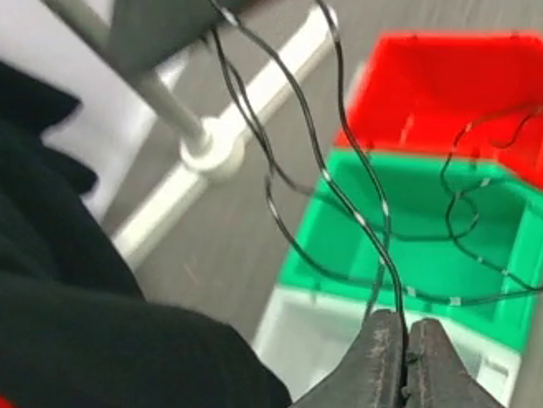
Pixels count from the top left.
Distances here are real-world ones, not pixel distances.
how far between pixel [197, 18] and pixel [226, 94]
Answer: about 0.594 metres
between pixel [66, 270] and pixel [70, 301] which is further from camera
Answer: pixel [66, 270]
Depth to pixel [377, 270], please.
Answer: about 0.585 metres
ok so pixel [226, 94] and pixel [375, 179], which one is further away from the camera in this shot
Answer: pixel [226, 94]
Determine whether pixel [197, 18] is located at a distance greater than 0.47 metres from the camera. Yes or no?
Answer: no
